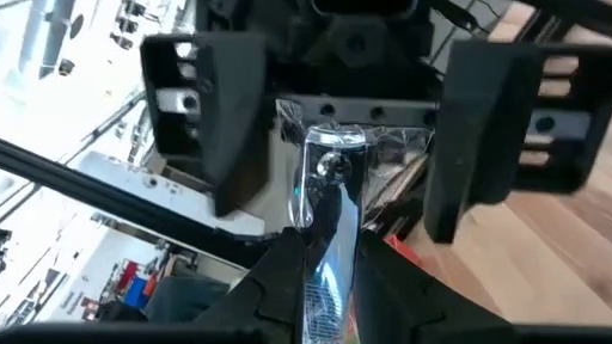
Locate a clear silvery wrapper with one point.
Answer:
(330, 183)

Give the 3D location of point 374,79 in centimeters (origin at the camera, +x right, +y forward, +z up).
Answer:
(2.9, 16.6, 3.9)

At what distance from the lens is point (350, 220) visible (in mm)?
107

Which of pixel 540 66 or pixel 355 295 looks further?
pixel 540 66

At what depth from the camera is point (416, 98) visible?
0.163 metres

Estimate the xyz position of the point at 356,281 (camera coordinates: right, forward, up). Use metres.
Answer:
(0.012, 0.093, -0.026)

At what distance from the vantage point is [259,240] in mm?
668

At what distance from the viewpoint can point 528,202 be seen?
48.2 cm

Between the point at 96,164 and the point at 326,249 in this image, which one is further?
the point at 96,164

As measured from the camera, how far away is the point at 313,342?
11.8 centimetres

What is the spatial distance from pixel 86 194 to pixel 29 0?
3.543 meters

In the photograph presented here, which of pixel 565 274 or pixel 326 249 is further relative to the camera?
pixel 565 274

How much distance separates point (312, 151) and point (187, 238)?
0.591 m

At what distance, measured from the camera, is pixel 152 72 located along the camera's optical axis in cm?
16.9

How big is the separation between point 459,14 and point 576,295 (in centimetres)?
126.6

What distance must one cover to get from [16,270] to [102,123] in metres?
2.004

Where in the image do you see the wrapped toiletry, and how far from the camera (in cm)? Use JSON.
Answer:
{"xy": [320, 243], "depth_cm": 11.0}

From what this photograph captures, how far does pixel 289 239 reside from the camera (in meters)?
0.096

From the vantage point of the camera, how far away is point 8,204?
10.036 ft
